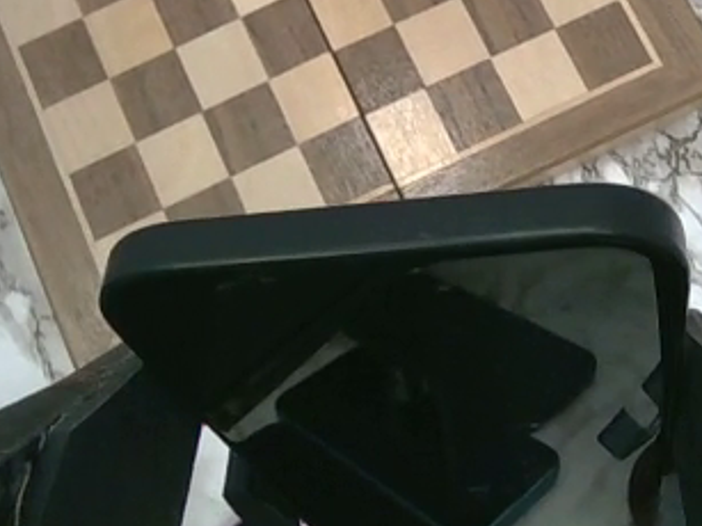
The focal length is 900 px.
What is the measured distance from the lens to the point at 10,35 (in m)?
0.394

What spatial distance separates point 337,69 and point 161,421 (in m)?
0.263

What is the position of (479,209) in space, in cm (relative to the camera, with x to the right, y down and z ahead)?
(1.6, -0.7, 10.8)

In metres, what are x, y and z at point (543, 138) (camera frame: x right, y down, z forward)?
(0.078, -0.051, 0.357)

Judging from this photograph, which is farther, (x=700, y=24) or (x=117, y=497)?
(x=700, y=24)

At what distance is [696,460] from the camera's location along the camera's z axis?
0.117 meters

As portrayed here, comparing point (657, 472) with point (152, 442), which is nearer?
point (152, 442)

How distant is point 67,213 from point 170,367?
0.878 ft

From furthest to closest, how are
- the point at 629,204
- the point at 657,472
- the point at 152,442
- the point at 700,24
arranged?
1. the point at 700,24
2. the point at 657,472
3. the point at 152,442
4. the point at 629,204

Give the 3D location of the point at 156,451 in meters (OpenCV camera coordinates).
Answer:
(-0.026, 0.025, 0.128)

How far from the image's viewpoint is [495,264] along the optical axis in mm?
108

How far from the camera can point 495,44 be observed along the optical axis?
364 mm

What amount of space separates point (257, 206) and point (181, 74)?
66mm

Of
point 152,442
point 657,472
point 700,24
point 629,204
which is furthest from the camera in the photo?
point 700,24

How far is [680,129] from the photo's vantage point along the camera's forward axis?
1.227 feet

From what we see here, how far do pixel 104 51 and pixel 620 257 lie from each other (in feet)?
1.067

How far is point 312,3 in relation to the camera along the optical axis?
377 millimetres

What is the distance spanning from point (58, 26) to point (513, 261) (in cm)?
33.3

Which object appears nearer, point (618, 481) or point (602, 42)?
point (618, 481)

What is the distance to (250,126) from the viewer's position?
14.69 inches

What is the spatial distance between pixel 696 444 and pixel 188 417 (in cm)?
7.4

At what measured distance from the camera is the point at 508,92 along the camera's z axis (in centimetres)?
36.1

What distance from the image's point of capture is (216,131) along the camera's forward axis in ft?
1.230
